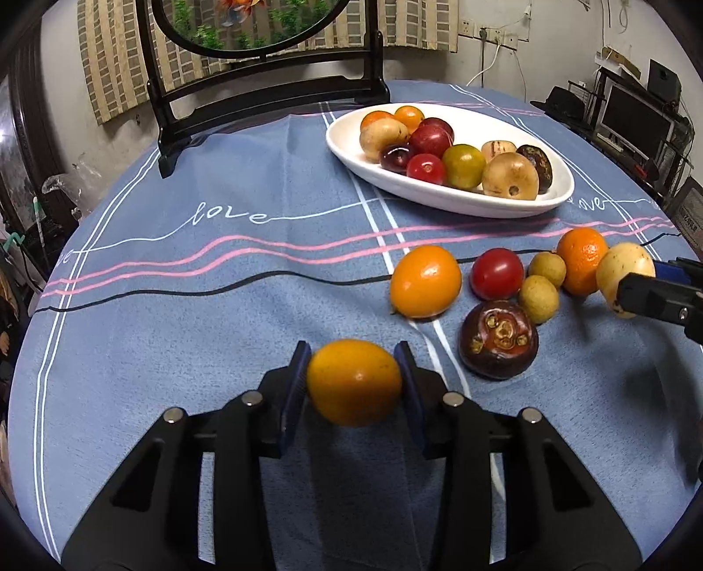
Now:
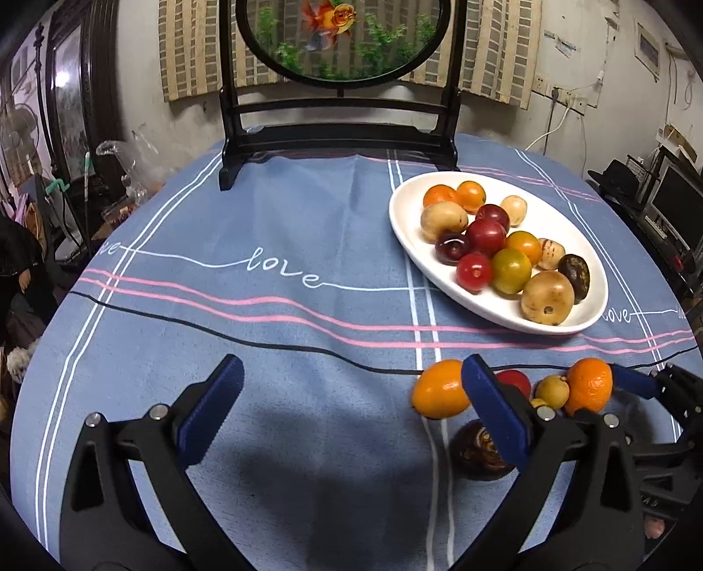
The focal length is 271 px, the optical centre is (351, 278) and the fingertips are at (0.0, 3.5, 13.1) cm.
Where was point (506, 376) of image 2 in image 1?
[491, 253]
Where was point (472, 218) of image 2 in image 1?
[413, 130]
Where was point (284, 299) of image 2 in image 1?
[231, 236]
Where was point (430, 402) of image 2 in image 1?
[411, 293]
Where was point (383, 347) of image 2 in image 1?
[346, 259]
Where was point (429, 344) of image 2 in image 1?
[395, 246]
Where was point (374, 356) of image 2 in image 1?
[338, 270]
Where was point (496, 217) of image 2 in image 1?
[438, 126]
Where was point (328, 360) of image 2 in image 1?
[287, 280]
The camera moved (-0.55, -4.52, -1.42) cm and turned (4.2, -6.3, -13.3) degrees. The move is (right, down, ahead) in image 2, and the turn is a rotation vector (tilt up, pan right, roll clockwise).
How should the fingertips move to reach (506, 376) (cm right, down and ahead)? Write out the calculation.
In image 1: (491, 253)
Lens distortion: too large to triangulate
Estimated depth ≈ 14.1 cm
Right of the camera ≈ 9.7 cm
Down from the camera ≈ 6.1 cm
Offset = (right, down, depth) - fingertips = (9.7, 6.1, 14.1) - (0.0, 3.5, 13.1) = (9.7, 2.6, 1.0) cm
Between the fingers? no
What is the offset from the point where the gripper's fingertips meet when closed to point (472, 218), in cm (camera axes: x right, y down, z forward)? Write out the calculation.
In image 1: (413, 130)
Lens distortion: too large to triangulate
Estimated depth ≈ 29.0 cm
Right of the camera ≈ 14.2 cm
Down from the camera ≈ -7.0 cm
Offset = (right, down, depth) - fingertips = (14.2, -7.0, 29.0) - (0.0, 3.5, 13.1) = (14.2, -10.5, 15.9) cm
Between the fingers? no
